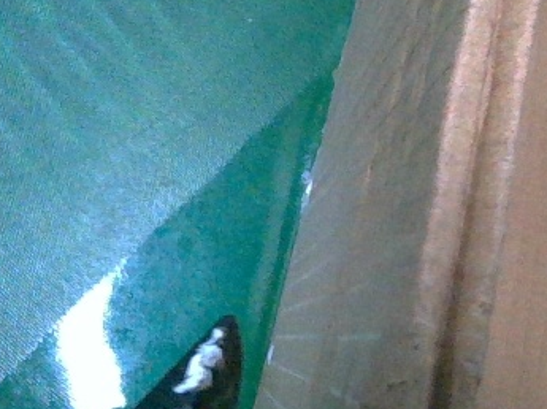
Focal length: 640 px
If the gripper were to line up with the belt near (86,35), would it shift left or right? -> That's left.
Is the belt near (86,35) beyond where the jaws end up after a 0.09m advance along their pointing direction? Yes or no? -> yes
